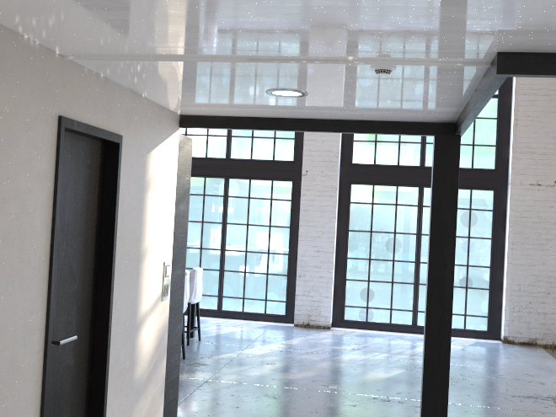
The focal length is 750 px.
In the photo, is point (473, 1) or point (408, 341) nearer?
point (473, 1)

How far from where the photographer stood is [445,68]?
10.3 ft

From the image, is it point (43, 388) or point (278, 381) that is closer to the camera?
point (43, 388)

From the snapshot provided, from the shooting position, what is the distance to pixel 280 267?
11.7 metres

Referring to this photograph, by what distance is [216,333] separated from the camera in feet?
33.5

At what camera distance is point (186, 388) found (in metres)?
6.90

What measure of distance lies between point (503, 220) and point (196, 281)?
15.6 ft

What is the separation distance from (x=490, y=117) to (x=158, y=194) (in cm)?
772

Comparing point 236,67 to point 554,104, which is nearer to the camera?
point 236,67

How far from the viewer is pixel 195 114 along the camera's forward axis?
4.98 meters

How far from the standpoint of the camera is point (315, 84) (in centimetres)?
366

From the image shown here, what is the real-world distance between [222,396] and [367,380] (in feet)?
5.79

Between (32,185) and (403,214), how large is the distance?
8834 millimetres

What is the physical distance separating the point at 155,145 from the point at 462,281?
767 centimetres

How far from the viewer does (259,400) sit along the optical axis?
6.62 m

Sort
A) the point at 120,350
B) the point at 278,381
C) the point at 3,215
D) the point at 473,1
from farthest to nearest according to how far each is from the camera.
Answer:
the point at 278,381, the point at 120,350, the point at 3,215, the point at 473,1

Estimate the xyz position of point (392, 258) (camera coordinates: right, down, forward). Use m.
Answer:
(1.73, 0.75, 11.40)

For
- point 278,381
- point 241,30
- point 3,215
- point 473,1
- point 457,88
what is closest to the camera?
point 473,1

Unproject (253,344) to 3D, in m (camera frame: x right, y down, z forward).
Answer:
(-0.30, 1.72, 9.45)

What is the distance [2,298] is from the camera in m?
2.85

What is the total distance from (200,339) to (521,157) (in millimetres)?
5271

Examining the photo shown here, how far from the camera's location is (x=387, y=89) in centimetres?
370

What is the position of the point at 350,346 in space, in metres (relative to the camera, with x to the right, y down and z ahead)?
(0.93, 1.79, 9.75)
